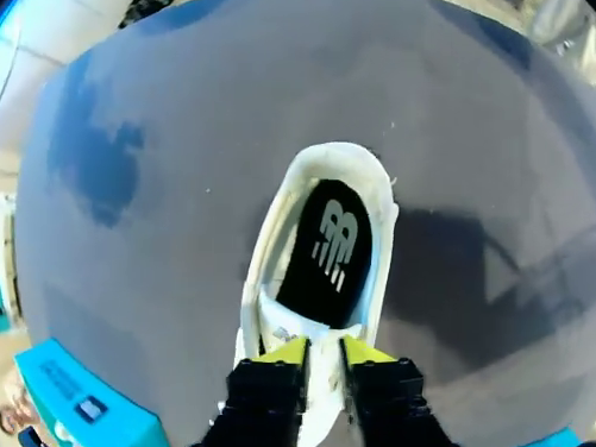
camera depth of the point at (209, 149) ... 234 mm
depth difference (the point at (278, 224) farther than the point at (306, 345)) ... 43 mm
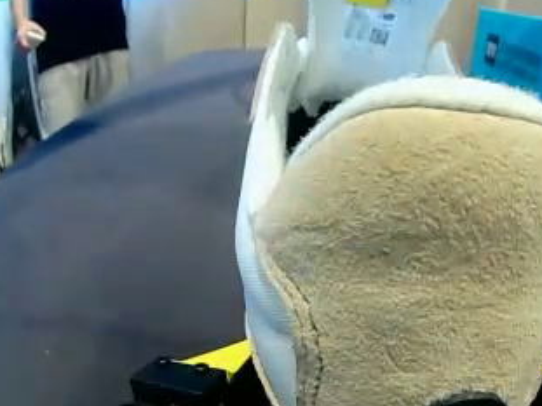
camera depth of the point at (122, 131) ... 409 mm
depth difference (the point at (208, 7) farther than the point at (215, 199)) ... 1601 mm
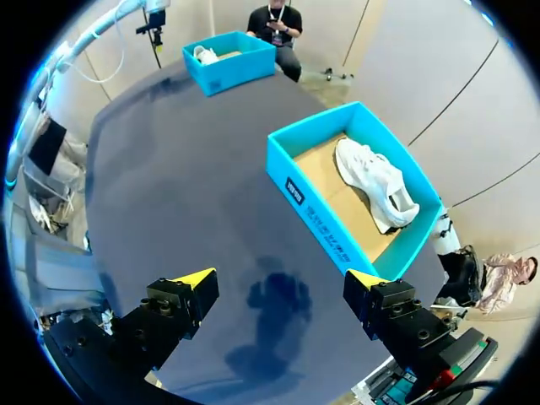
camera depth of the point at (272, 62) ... 544 mm
